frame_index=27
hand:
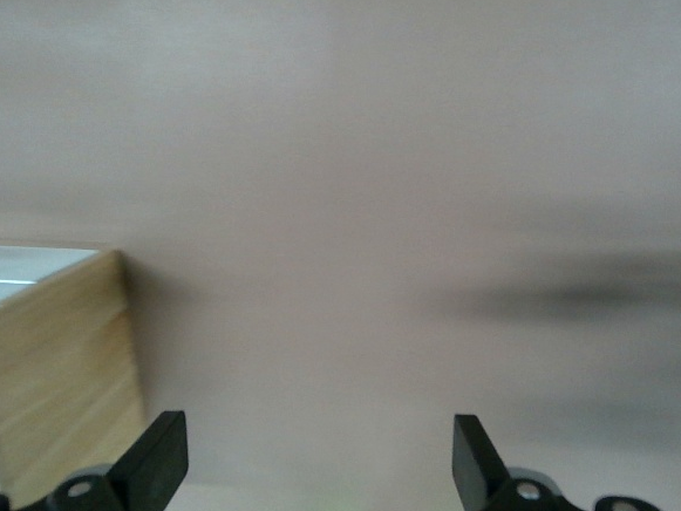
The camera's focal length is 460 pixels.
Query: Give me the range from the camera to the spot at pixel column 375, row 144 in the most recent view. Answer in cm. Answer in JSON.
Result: {"answer_cm": 45.8}
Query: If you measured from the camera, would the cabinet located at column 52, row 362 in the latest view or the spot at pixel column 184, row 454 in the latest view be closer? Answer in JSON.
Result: {"answer": "spot at pixel column 184, row 454 in the latest view"}
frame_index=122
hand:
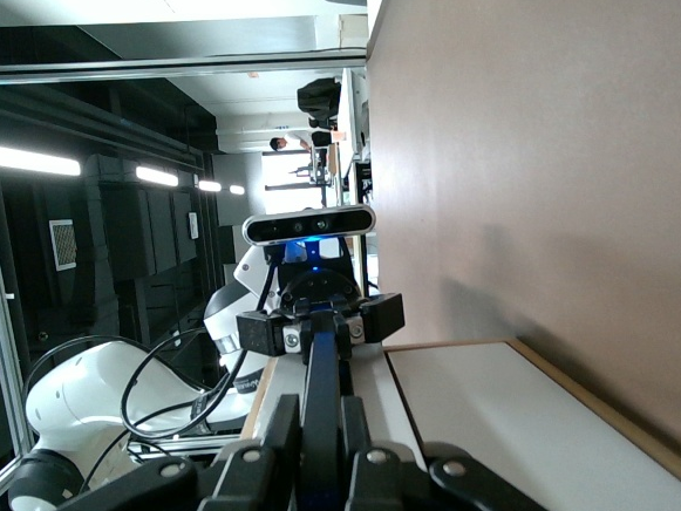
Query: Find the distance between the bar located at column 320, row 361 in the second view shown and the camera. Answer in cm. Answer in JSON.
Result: {"answer_cm": 19.8}
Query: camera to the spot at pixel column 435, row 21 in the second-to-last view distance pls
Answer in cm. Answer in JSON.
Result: {"answer_cm": 41.6}
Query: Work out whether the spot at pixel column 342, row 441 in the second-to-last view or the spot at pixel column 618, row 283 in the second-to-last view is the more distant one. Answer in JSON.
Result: {"answer": "spot at pixel column 342, row 441 in the second-to-last view"}
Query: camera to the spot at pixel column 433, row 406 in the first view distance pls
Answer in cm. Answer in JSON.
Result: {"answer_cm": 54.6}
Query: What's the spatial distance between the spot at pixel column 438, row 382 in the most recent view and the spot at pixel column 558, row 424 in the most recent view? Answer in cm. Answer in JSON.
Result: {"answer_cm": 8.0}
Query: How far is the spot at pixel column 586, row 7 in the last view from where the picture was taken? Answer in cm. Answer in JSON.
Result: {"answer_cm": 25.3}
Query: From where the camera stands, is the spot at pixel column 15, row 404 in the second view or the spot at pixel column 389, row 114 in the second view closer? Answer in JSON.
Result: {"answer": "spot at pixel column 389, row 114 in the second view"}
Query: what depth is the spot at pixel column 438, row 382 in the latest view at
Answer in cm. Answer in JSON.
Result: {"answer_cm": 29.2}
